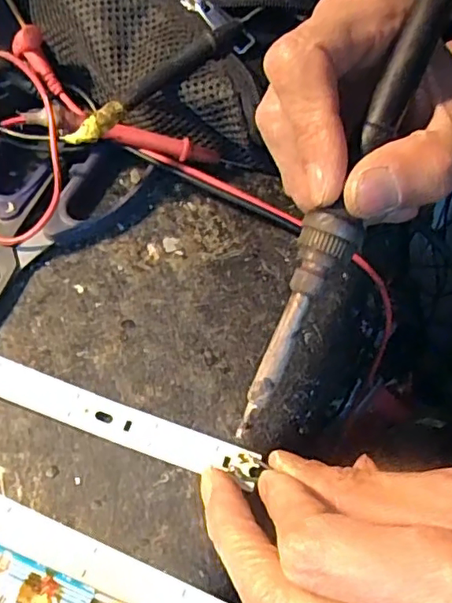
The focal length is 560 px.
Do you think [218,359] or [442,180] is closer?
[442,180]

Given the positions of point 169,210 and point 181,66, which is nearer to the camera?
point 181,66

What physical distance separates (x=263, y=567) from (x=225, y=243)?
0.503ft

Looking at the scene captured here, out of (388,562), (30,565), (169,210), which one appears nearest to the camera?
(388,562)

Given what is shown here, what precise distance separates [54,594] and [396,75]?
0.203 m

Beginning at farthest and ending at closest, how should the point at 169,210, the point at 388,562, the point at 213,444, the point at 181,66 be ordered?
1. the point at 169,210
2. the point at 181,66
3. the point at 213,444
4. the point at 388,562

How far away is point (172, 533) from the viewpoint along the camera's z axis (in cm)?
20.6

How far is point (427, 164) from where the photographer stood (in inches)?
7.26

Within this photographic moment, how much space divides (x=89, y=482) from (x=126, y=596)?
4.2 centimetres

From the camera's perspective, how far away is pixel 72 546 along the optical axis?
0.643 ft

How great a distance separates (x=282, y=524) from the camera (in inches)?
6.73

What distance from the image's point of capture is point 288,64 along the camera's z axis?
0.603 feet

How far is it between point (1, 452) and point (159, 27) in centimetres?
21.0

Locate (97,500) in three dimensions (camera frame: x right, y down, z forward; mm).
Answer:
(-48, 74, 208)

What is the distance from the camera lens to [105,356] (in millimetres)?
239

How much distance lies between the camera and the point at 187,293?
26.0 cm

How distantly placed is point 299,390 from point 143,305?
79 mm

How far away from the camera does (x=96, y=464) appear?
21.5 cm

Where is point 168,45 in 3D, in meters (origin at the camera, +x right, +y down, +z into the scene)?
(-0.028, -0.123, 0.268)

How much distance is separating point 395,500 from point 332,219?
0.318 feet

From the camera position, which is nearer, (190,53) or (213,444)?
(213,444)

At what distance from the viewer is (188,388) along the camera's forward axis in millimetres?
235

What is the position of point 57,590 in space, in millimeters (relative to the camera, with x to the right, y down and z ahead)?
(-53, 90, 174)
